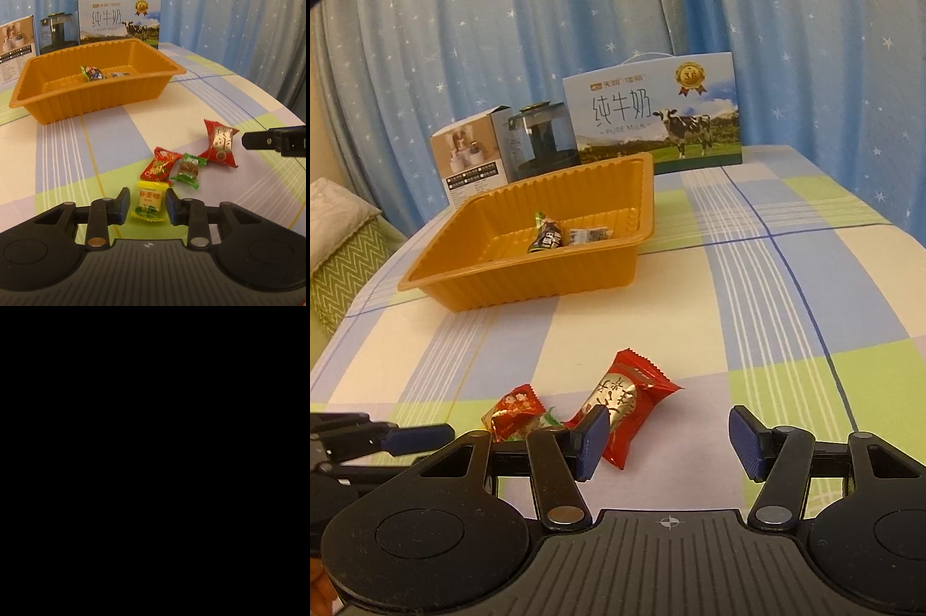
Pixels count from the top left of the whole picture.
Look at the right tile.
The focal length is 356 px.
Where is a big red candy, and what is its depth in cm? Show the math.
Pixel: (622, 403)
Edges: (596, 386), (643, 422)
Apparent size = sqrt((643 - 596)**2 + (422 - 386)**2) = 59 px
Real size ~ 3.5 cm
Distance = focal length * real size / apparent size = 356 * 3.5 / 59 = 21.1 cm
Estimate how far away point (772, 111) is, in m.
0.646
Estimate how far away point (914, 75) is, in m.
0.461
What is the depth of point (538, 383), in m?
0.255
